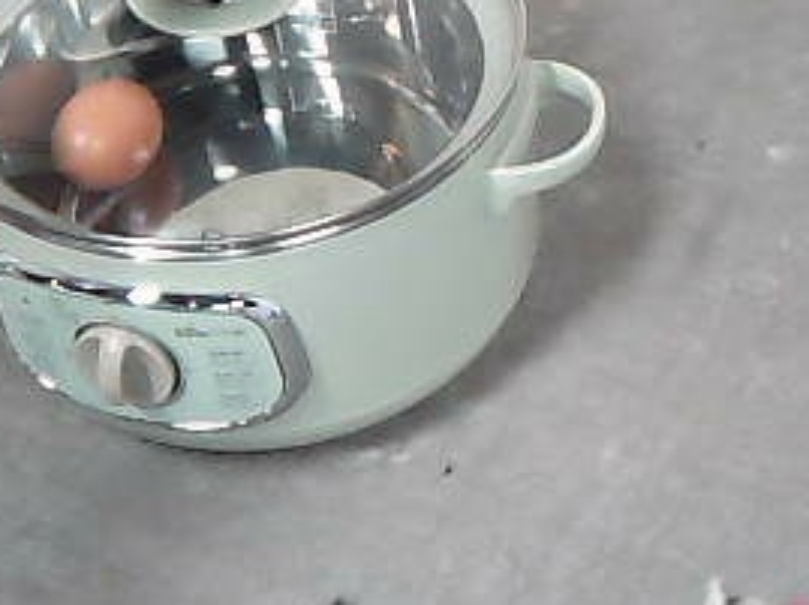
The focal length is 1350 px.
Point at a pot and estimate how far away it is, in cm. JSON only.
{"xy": [383, 332], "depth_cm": 52.2}
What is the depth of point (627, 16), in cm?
75.8
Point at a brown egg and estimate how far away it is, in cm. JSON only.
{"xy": [106, 130], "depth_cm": 58.5}
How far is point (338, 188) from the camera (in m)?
0.64
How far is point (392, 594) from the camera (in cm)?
53.8
